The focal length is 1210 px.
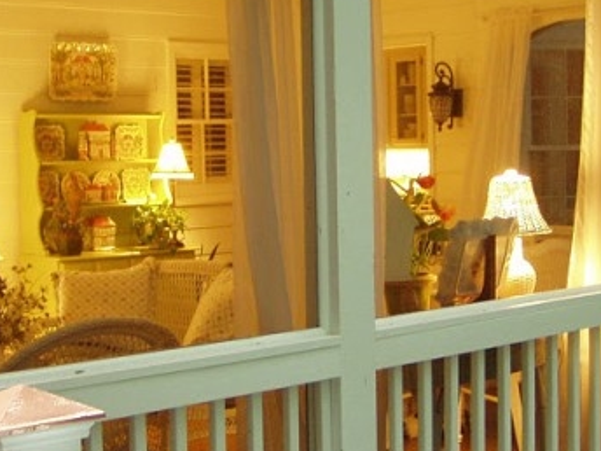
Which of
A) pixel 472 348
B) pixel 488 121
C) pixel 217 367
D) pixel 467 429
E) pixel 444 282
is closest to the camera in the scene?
pixel 217 367

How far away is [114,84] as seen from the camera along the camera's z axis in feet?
25.9

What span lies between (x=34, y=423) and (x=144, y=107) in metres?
6.94

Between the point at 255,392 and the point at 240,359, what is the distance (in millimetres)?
112

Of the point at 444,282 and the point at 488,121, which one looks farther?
the point at 488,121

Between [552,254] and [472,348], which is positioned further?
[552,254]

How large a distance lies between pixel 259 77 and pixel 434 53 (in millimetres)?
5186

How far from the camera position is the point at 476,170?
26.3 ft

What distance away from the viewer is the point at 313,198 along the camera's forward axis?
135 inches

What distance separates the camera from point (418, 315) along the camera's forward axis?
3.63 meters

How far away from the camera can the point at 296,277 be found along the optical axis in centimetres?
356

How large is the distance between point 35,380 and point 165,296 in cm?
381

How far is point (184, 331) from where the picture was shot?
640 cm

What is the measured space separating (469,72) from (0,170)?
126 inches

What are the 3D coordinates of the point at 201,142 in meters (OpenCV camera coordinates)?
(-0.69, -0.58, 8.52)

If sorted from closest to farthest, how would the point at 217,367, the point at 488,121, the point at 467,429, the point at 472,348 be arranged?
1. the point at 217,367
2. the point at 472,348
3. the point at 467,429
4. the point at 488,121

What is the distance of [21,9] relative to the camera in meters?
7.57

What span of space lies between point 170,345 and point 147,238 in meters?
4.25

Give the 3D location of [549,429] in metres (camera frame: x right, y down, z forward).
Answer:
(0.84, 0.69, 4.13)

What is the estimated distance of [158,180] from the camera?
8115mm

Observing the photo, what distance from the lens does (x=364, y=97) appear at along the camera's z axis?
11.2ft

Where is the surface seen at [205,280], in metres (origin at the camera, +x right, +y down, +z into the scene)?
(-0.50, 0.29, 6.33)

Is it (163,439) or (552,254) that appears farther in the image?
(552,254)
